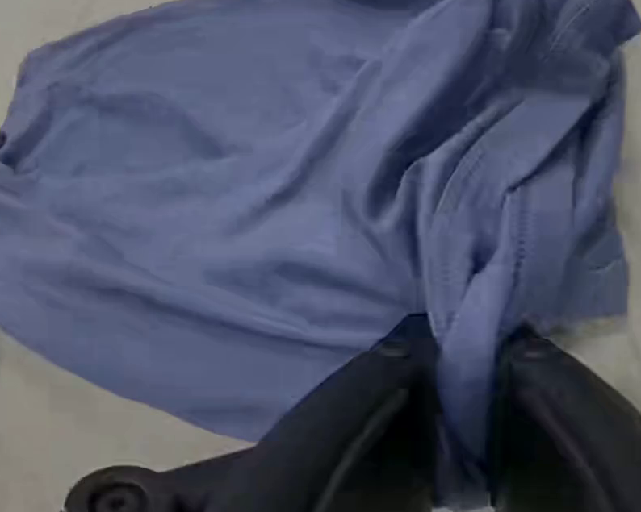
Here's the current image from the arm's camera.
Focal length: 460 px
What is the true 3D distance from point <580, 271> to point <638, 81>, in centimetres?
10.2 cm
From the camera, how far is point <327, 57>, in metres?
0.200 m
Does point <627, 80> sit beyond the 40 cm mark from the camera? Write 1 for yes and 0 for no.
0
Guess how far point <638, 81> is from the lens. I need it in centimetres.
16.8 cm
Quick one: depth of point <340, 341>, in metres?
0.165 m
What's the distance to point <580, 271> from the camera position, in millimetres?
160 mm
